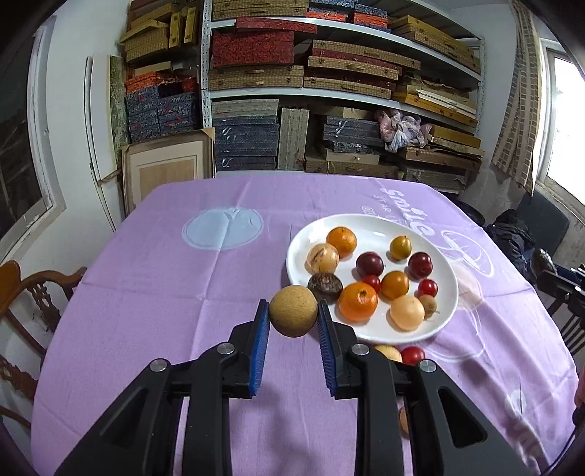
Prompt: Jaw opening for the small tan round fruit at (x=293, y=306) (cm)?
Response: Close to 2.5 cm.

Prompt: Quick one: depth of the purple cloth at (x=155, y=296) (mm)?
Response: 274 mm.

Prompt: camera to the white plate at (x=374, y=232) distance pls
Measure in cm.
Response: 38.8 cm from the camera.

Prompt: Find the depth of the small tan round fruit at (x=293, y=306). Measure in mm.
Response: The small tan round fruit at (x=293, y=306) sits about 112 mm away.

